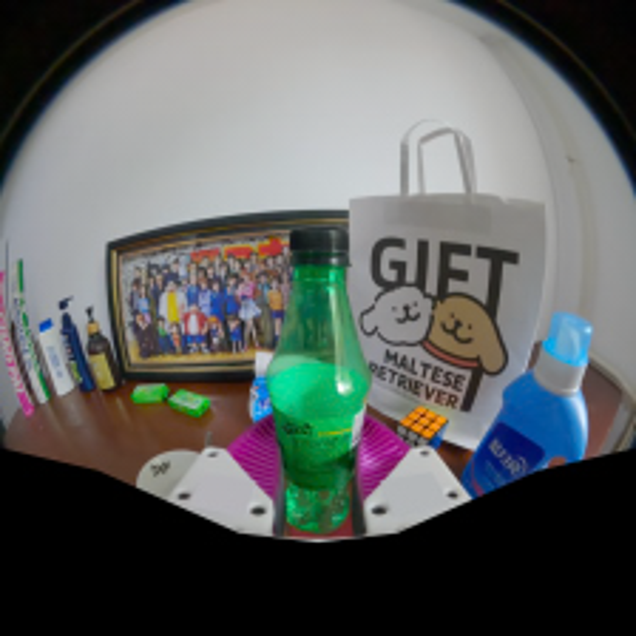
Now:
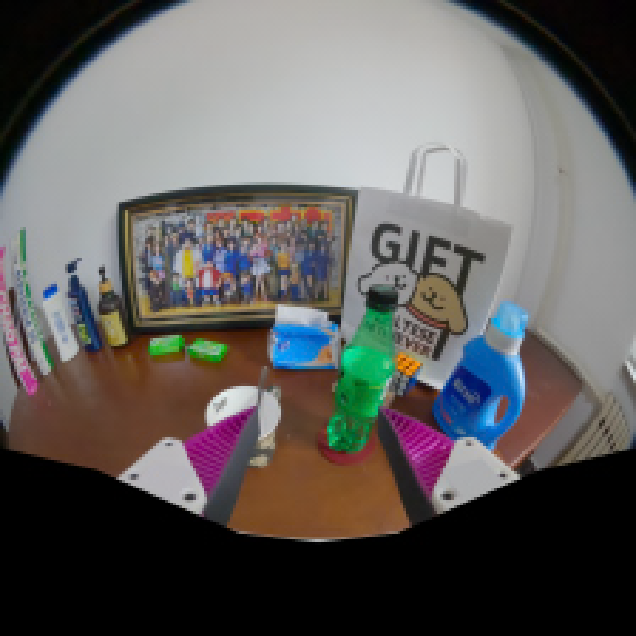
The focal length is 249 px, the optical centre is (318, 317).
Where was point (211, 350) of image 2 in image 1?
[191, 403]
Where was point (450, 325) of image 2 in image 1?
[483, 362]
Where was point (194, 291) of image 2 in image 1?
[180, 337]
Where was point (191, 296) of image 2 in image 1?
[178, 343]
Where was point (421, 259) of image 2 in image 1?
[435, 277]
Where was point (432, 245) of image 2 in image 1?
[447, 254]
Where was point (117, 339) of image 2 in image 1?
[106, 381]
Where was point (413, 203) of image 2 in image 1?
[413, 203]
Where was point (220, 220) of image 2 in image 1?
[204, 258]
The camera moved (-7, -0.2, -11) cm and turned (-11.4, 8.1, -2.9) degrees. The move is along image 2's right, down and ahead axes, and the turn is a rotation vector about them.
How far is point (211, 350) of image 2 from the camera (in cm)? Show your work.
In image 1: (191, 403)
Lens distortion: too large to triangulate
Estimated depth ≈ 49.1 cm
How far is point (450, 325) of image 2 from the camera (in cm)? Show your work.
In image 1: (483, 362)
Lens distortion: too large to triangulate
Estimated depth ≈ 40.2 cm
